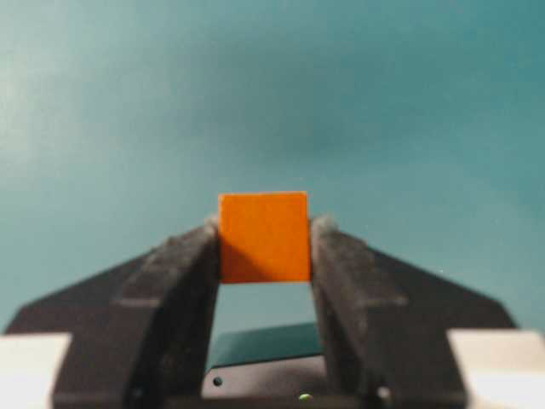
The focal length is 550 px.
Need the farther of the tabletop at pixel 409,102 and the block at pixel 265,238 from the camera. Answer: It would be the tabletop.
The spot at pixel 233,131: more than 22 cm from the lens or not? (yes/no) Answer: Yes.
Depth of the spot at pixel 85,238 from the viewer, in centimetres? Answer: 32.7 cm or so.
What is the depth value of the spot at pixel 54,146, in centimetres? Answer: I'd estimate 33.3 cm.
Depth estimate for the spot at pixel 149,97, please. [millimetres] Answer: About 331 mm from the camera.
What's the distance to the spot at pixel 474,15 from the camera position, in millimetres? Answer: Somewhere near 322 mm.
